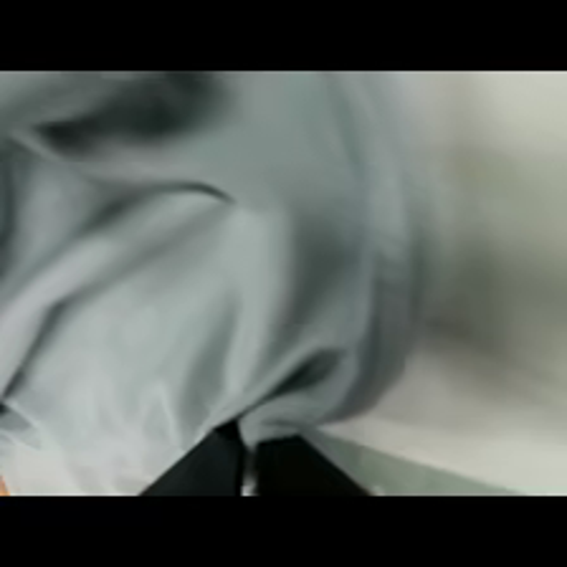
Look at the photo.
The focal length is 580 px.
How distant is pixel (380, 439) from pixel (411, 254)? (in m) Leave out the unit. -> 0.059
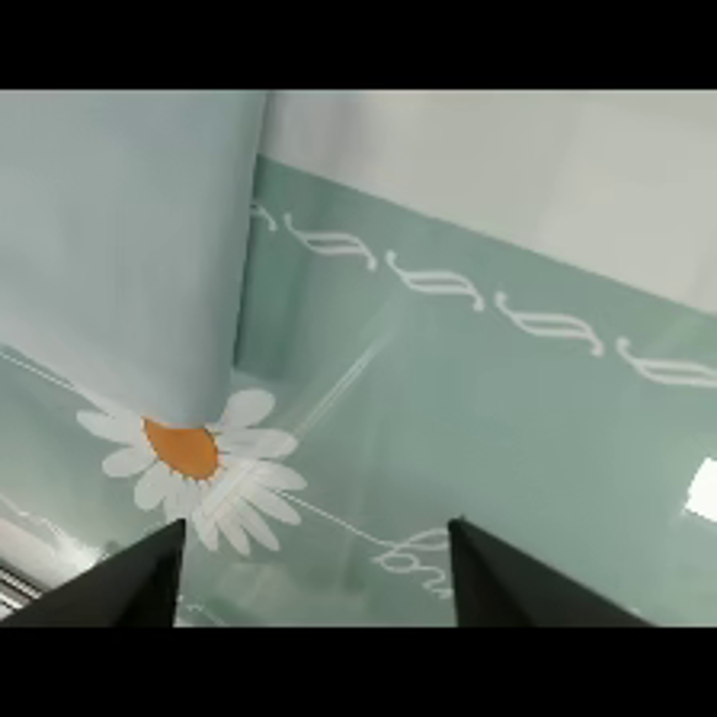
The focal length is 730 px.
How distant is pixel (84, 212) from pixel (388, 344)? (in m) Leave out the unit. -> 0.125
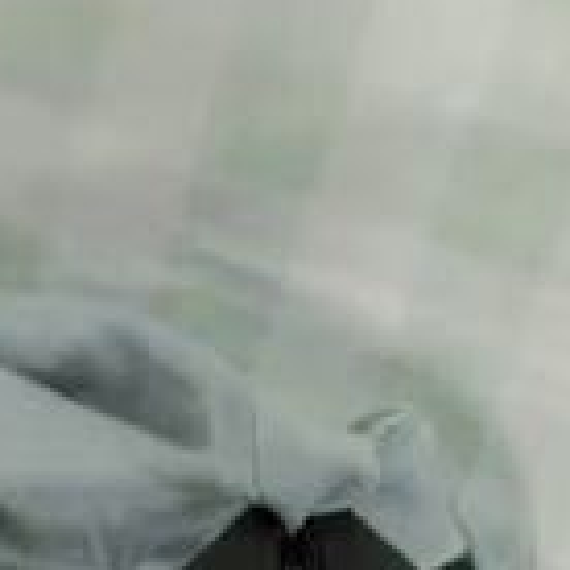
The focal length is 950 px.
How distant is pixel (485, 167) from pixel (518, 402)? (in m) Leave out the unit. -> 0.078
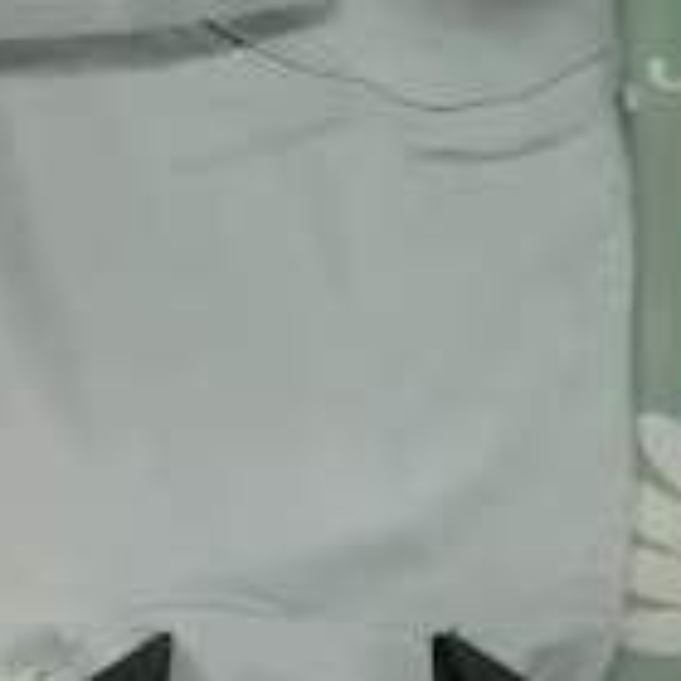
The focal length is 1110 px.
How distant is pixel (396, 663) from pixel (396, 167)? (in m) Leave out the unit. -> 0.154
